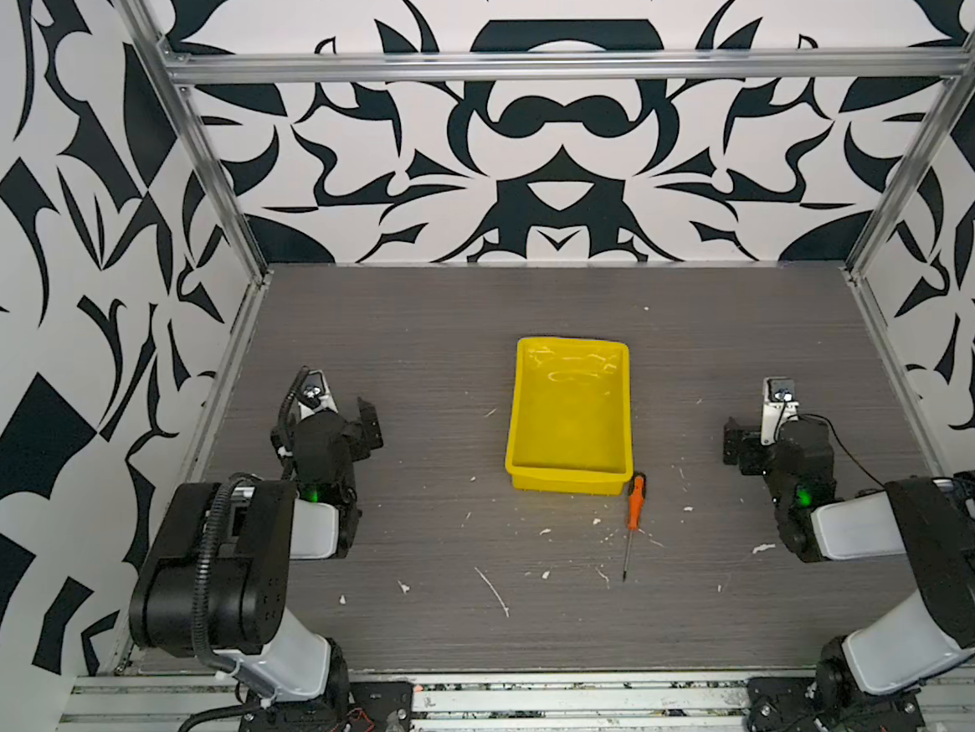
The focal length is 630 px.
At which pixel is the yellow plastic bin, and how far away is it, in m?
(569, 428), 1.018 m
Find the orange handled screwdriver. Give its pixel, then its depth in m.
(638, 482), 0.927 m
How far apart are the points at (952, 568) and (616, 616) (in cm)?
45.8
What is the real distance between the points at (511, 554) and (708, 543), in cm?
27.6
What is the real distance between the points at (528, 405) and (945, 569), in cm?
64.8
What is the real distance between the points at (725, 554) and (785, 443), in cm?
21.5
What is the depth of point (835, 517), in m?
0.670
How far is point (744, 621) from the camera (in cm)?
82.5
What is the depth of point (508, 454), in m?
0.895
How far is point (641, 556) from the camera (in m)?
0.880
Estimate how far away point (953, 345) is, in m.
1.008
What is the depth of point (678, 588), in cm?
85.3
